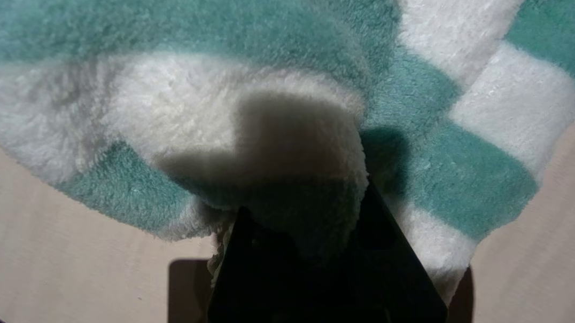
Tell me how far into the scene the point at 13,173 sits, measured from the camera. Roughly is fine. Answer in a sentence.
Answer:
The point at 13,173 sits 163 mm from the camera.
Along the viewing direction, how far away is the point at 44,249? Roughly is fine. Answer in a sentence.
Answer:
From the lens, the point at 44,249 is about 171 mm away.
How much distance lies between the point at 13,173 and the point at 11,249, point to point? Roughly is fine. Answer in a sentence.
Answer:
The distance of the point at 13,173 from the point at 11,249 is about 42 mm.
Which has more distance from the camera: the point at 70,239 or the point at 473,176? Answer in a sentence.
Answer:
Of the point at 473,176 and the point at 70,239, the one farther from the camera is the point at 70,239.
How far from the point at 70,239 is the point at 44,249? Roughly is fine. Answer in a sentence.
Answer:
Going straight from the point at 44,249 to the point at 70,239 covers 17 mm.
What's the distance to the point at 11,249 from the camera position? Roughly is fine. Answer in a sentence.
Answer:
In this image, the depth of the point at 11,249 is roughly 173 mm.
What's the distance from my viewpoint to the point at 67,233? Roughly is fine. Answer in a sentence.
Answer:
The point at 67,233 appears at a camera distance of 166 mm.
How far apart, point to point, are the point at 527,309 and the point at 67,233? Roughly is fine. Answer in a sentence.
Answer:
The straight-line distance between the point at 527,309 and the point at 67,233 is 221 mm.
